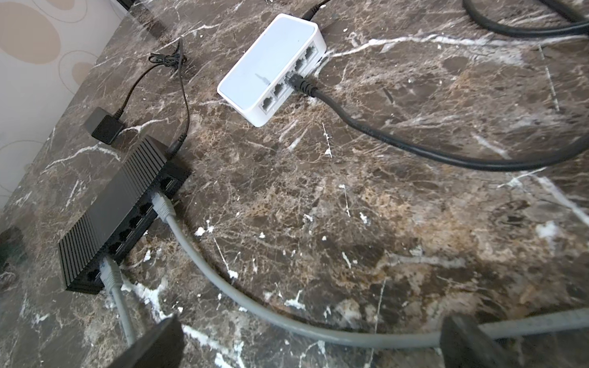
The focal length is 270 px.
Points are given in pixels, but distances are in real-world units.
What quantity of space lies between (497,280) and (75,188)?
0.489 meters

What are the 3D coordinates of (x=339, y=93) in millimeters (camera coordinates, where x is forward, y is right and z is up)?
(225, 39, 72)

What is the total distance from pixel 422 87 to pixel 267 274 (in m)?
0.168

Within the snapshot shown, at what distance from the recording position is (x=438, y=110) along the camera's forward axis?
17.5cm

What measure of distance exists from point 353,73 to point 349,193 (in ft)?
0.346

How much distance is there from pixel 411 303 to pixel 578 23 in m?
0.185

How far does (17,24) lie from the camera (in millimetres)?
562

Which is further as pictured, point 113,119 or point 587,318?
point 113,119

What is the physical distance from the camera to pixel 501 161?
0.468 ft

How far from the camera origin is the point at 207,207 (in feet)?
0.819

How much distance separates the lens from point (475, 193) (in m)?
0.144

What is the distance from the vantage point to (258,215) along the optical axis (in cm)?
21.6

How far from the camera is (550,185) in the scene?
0.128 metres

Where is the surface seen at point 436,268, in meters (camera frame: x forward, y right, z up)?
(0.141, 0.077, -0.042)

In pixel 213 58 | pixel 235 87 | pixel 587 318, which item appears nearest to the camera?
pixel 587 318

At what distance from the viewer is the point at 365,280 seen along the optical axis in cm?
15.7
